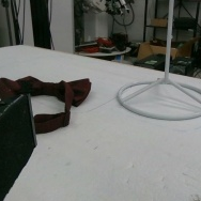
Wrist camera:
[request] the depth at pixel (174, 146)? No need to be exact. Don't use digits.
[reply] Two hundred twenty-five millimetres.
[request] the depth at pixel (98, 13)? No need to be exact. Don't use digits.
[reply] Three thousand thirty-eight millimetres.
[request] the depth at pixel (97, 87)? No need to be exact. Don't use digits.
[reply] Three hundred eighty-one millimetres.
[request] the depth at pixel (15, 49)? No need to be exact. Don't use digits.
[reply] Six hundred fifty-nine millimetres.
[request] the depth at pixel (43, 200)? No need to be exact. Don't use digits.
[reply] One hundred seventy-one millimetres.
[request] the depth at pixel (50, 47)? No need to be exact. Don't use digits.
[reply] One thousand five hundred thirty-one millimetres.
